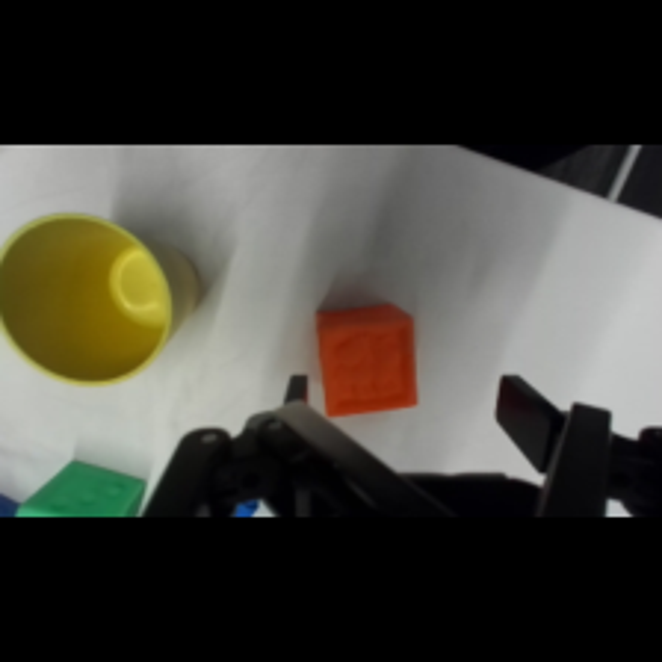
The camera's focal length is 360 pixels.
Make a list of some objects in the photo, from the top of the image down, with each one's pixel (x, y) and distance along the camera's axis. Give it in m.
yellow cup: [84, 299], 0.210 m
orange block: [364, 356], 0.204 m

